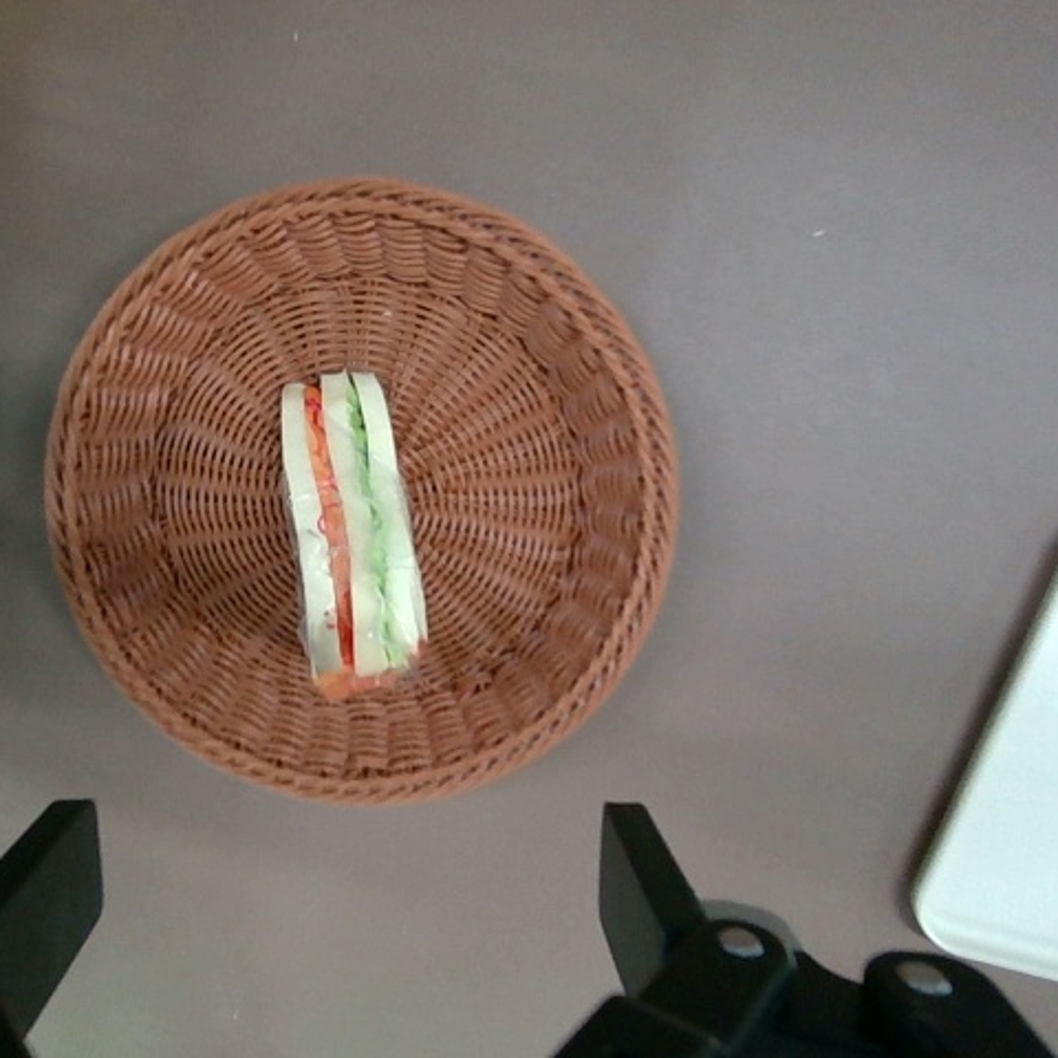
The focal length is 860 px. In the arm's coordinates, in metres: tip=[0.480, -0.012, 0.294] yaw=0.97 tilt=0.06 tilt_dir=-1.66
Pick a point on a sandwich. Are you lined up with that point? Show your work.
Sandwich: at (351, 532)
Where the gripper would land: (412, 572)
Error right in the image ≈ -0.026 m
Error up in the image ≈ 0.016 m
Image right, in the arm's axes = (cos(yaw), sin(yaw)) = (cos(0.97), sin(0.97)) = (0.565, 0.825)
Image up, in the arm's axes = (-sin(yaw), cos(yaw)) = (-0.825, 0.565)
Move = error right × image right + error up × image up = -0.026 × (0.565, 0.825) + 0.016 × (-0.825, 0.565) = (-0.028, -0.012) m
Target = tip + move = (0.480, -0.012) + (-0.028, -0.012) = (0.452, -0.024) m
Distance to move = √((-0.028)² + (-0.012)²) = 0.030 m
Lined up (within 0.02 m)? 0.030 ≥ 0.02, so no
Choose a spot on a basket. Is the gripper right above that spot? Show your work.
Basket: at (549, 419)
Where the gripper would land: (412, 572)
Error right in the image ≈ 0.065 m
Error up in the image ≈ 0.059 m
Image right, in the arm's axes = (cos(yaw), sin(yaw)) = (cos(0.97), sin(0.97)) = (0.565, 0.825)
Image up, in the arm's axes = (-sin(yaw), cos(yaw)) = (-0.825, 0.565)
Move = error right × image right + error up × image up = 0.065 × (0.565, 0.825) + 0.059 × (-0.825, 0.565) = (-0.012, 0.087) m
Target = tip + move = (0.480, -0.012) + (-0.012, 0.087) = (0.468, 0.075) m
Distance to move = √((-0.012)² + 0.087²) = 0.088 m
Lined up (within 0.02 m)? 0.088 ≥ 0.02, so no
